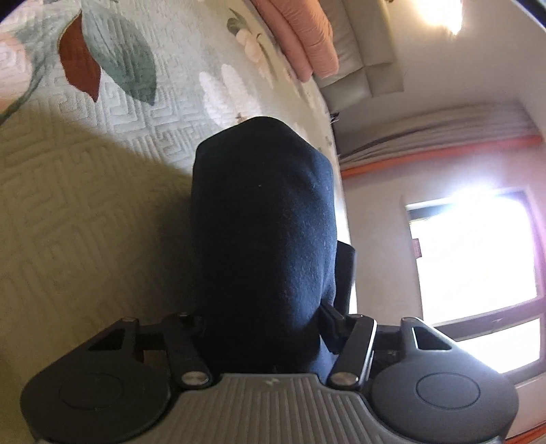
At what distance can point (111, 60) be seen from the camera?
13.2cm

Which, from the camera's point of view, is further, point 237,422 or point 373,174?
point 373,174

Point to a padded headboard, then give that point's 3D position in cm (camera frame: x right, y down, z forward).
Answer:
(362, 65), at (57.9, -113.9, 127.7)

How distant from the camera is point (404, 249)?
168.6 centimetres

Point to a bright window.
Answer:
(471, 260)

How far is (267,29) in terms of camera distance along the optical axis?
0.630 metres

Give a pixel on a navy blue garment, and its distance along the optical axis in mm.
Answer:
(263, 232), 111 mm

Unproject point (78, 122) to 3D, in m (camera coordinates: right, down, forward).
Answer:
(-0.123, -0.076, 0.113)

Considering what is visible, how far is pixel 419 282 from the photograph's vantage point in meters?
1.570

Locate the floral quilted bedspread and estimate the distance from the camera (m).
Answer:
(85, 191), 0.119 m

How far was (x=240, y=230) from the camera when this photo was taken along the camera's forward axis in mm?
113

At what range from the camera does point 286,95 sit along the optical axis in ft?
2.053

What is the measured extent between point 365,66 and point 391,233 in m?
1.213

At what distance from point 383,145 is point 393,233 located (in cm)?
73.3

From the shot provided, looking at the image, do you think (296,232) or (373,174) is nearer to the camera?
(296,232)

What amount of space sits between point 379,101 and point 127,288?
2147 millimetres

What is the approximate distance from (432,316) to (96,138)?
2.031 metres

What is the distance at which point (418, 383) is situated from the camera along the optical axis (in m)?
0.052

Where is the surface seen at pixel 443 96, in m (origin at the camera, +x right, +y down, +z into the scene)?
(1.420, -1.208, 1.490)

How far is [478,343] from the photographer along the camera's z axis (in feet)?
4.391

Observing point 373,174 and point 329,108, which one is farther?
point 373,174

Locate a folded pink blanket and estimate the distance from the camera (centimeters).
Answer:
(300, 38), 71.3 centimeters
